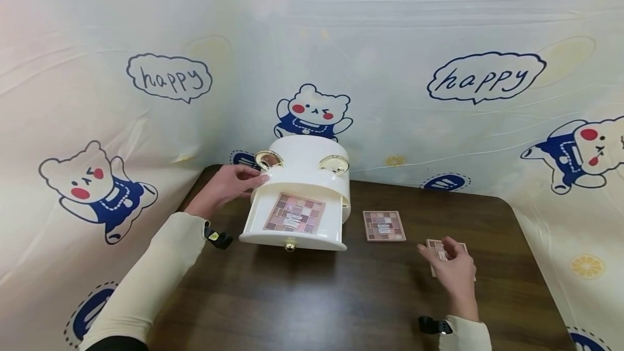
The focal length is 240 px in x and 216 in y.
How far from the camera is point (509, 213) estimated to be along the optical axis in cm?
75.5

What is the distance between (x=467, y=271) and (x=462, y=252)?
47mm

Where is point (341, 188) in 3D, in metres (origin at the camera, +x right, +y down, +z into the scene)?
(0.065, 0.031, 0.530)

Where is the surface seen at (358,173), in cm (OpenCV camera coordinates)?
(15.2, -0.7, 78.0)

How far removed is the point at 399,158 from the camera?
67.4 centimetres

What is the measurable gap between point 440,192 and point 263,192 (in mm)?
624

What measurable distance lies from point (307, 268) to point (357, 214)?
230mm

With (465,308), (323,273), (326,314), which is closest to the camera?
(465,308)

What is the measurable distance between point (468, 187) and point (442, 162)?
0.160 m

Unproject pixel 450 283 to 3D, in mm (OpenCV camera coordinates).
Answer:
(251, 216, 434)

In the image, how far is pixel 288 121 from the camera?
62.1cm

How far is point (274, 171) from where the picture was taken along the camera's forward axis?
544mm

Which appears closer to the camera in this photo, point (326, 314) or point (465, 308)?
point (465, 308)

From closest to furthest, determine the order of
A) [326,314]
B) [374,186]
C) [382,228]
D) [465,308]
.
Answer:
[465,308], [326,314], [382,228], [374,186]

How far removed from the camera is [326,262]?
0.626m

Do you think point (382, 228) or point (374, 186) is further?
point (374, 186)

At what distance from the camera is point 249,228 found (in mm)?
495

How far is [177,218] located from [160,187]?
277 mm

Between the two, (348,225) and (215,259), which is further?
(348,225)

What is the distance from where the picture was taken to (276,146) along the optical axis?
0.619m

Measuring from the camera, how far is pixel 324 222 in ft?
1.643

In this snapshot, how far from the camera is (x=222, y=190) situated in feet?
1.523

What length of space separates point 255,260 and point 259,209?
191 mm
